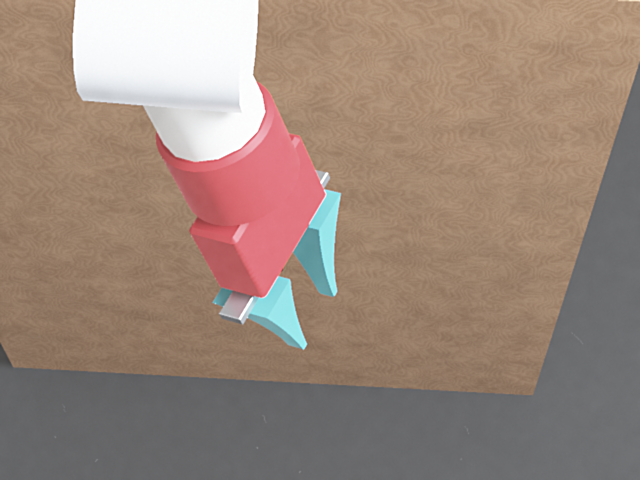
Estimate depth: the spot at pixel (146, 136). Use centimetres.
roughly 152 cm
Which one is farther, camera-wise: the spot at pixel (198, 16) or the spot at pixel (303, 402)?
the spot at pixel (303, 402)
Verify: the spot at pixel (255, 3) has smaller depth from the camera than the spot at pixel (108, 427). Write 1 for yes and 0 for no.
1
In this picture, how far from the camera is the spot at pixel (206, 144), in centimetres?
roughly 95 cm
